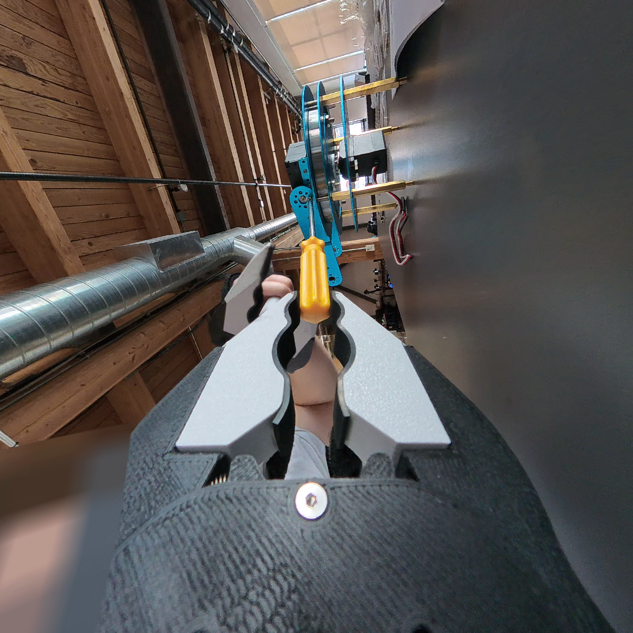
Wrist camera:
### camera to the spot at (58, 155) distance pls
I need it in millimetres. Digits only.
2099

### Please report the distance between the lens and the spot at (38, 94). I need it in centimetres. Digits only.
200.5

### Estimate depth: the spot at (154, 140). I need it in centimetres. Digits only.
305.2

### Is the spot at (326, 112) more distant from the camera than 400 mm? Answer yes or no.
no

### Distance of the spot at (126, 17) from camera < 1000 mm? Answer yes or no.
no

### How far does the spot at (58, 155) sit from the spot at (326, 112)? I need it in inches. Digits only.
118.4

